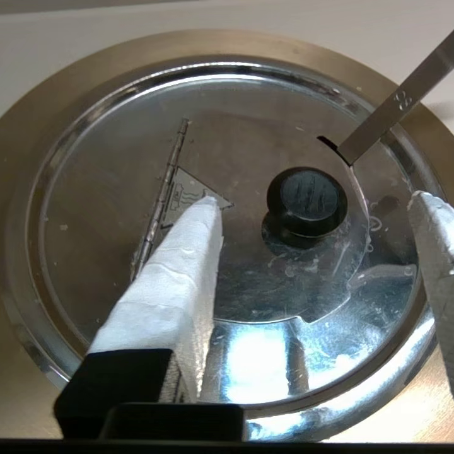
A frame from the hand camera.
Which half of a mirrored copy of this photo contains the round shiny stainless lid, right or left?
left

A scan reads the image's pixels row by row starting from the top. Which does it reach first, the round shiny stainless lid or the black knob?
the black knob

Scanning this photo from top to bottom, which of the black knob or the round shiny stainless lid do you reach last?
the round shiny stainless lid

